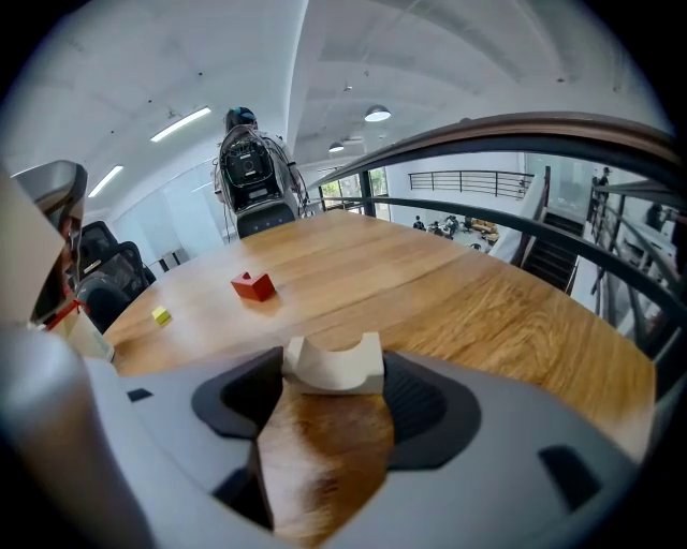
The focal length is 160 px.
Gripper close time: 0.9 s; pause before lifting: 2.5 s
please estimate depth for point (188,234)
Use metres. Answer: 3.22 metres
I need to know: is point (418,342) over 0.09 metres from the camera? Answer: yep
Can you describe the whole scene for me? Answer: A gripper holds a cream-coloured piece with a curved notch over a wooden table, where a red block and a small yellow object are lying. A machine with exposed wires stands at the far side of the table. Around it is a bright white room with dark railings, a staircase and a lower area with people in it.
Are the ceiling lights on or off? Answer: They are on.
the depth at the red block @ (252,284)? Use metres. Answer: 0.20 metres
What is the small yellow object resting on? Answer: The small yellow object is resting on the wooden table.
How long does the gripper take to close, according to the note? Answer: 0.9 s
